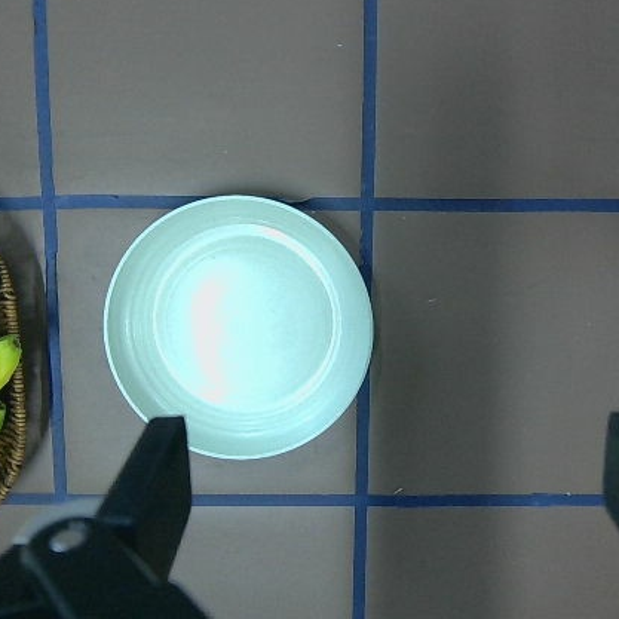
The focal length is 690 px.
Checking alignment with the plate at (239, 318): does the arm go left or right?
Left.
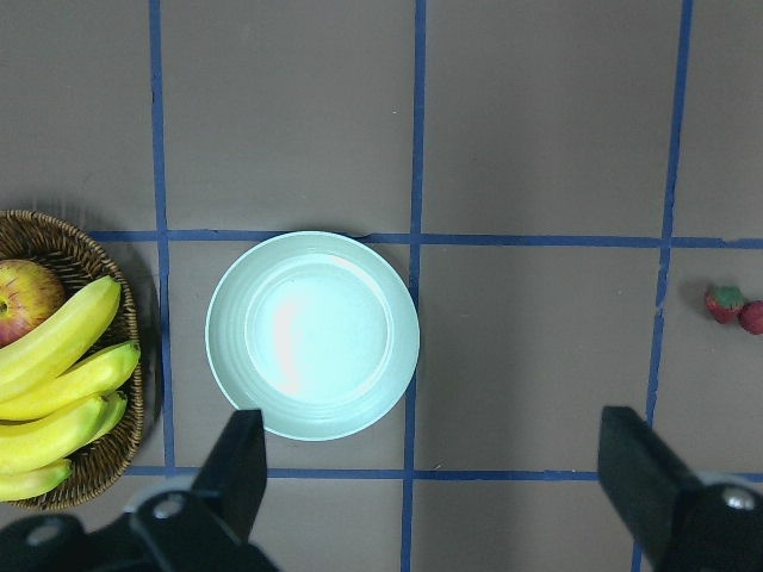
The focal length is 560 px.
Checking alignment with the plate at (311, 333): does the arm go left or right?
Left.
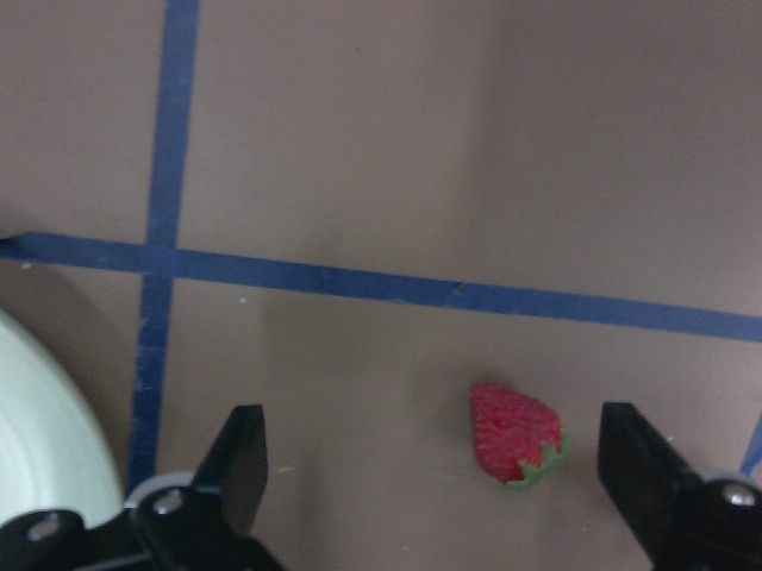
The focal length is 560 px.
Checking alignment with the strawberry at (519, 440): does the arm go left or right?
Right.
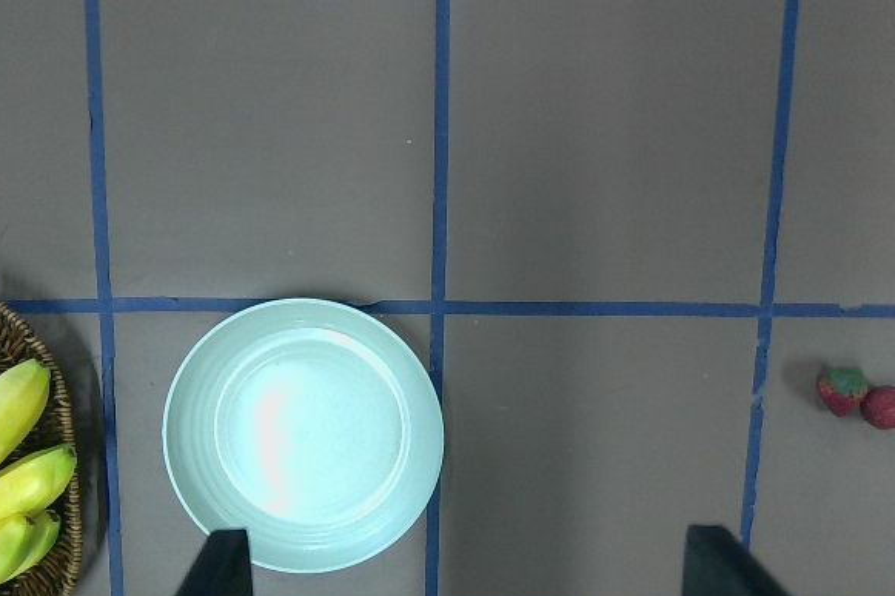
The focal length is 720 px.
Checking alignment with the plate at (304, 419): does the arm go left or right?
Left.
